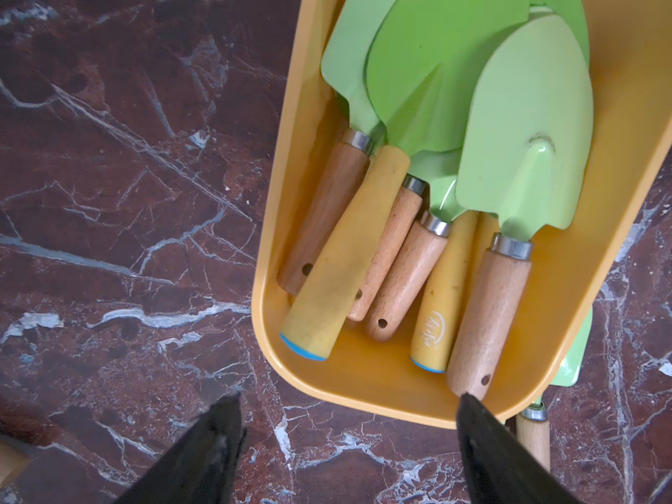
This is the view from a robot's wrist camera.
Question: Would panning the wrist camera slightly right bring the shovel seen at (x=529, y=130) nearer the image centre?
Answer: Yes

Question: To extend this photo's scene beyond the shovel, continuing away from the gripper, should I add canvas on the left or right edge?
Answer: Right

